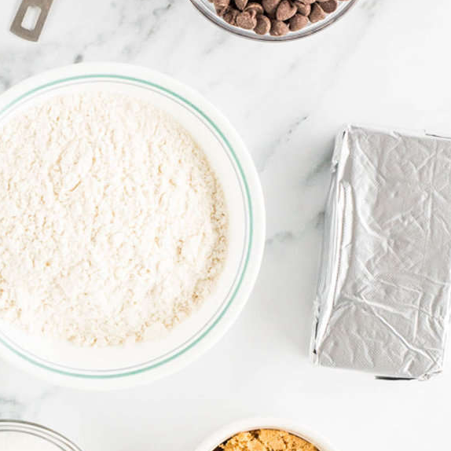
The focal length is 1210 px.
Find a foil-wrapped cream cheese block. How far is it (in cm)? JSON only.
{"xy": [388, 253], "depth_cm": 57.6}
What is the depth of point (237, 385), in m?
0.61
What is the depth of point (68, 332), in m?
0.57
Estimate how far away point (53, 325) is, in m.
0.57
